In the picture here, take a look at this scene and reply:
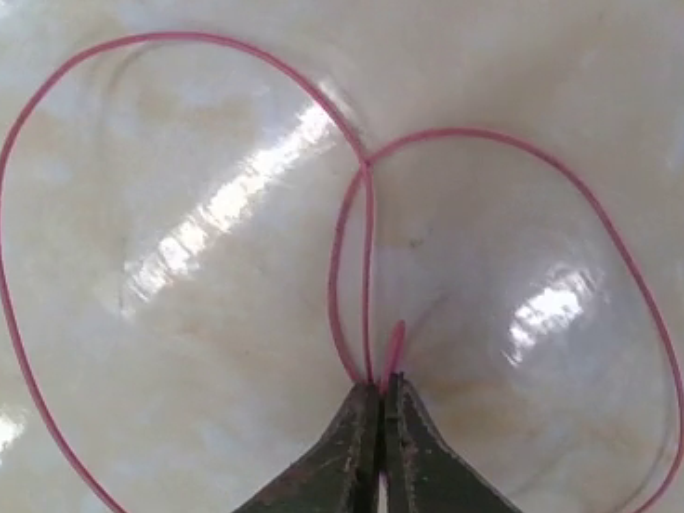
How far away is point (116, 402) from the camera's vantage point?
156 mm

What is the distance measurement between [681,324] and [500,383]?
0.038 m

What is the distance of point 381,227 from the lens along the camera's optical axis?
142 millimetres

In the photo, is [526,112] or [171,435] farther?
[171,435]

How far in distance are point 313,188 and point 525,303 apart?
48 mm

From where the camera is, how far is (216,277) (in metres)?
0.148

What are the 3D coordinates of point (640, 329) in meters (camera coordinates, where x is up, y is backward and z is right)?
(-0.015, -0.142, 0.060)

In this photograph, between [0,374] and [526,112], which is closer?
[526,112]

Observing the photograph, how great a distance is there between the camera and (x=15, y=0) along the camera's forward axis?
139 mm

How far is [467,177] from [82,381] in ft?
0.295

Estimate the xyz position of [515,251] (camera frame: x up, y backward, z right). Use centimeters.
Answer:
(0.1, -14.1, 3.4)

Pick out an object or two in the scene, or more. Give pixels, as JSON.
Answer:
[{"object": "hair-thin red cable", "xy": [160, 34]}]

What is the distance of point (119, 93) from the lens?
5.56 inches

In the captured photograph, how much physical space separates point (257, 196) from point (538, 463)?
0.081 metres

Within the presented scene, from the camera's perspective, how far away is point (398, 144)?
138 mm

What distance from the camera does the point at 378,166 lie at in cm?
14.0

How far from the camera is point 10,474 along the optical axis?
0.162 meters
